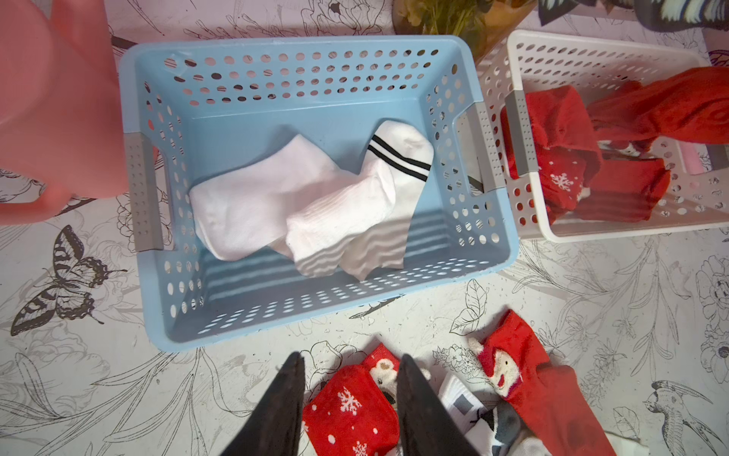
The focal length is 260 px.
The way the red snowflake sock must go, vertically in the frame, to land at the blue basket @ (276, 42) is up.
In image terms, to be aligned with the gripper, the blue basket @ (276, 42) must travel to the right.
